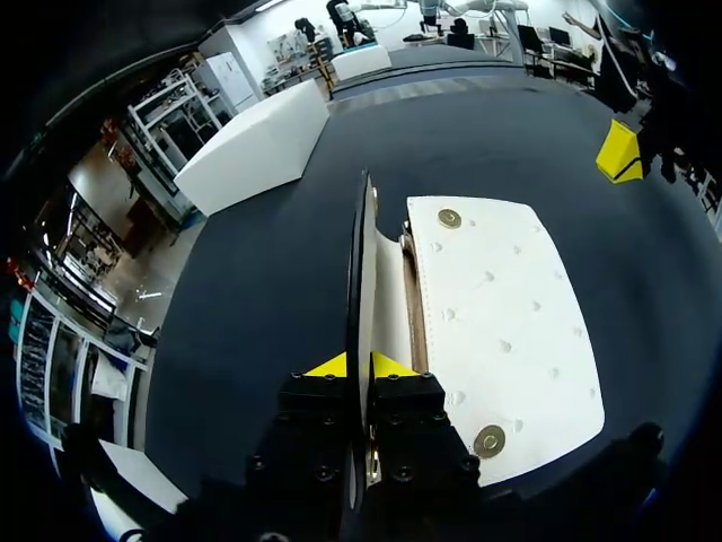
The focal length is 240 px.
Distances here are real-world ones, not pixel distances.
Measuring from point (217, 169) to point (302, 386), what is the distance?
0.519m

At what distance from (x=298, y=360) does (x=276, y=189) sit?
0.367 m

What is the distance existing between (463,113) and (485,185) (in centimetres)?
29.0

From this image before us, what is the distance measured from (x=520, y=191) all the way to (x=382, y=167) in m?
0.226

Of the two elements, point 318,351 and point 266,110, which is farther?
point 266,110

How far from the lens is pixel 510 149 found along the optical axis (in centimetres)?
31.4

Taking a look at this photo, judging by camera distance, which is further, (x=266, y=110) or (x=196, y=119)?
(x=196, y=119)

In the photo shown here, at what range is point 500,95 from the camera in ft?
1.508

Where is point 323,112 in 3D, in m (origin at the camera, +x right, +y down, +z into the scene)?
(-0.114, -0.479, 0.612)

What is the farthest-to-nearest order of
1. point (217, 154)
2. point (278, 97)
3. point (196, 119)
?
point (196, 119), point (278, 97), point (217, 154)

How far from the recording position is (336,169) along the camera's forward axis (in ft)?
1.392

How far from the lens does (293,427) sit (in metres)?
0.066

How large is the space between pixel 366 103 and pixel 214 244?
62.5 centimetres

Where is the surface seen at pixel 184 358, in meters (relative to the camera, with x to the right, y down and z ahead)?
(-0.283, 0.144, 0.288)

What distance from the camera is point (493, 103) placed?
0.435m

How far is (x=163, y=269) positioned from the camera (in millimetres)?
2399

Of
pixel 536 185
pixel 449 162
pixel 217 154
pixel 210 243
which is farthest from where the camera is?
pixel 210 243

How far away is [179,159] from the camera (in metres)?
2.228

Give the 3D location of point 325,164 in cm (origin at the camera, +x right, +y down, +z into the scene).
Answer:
(-7.2, -21.5, 45.4)

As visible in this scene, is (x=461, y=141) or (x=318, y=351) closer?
(x=318, y=351)

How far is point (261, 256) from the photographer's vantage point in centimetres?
34.9

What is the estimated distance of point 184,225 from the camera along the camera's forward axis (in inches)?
111.18

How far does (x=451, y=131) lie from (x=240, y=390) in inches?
21.69
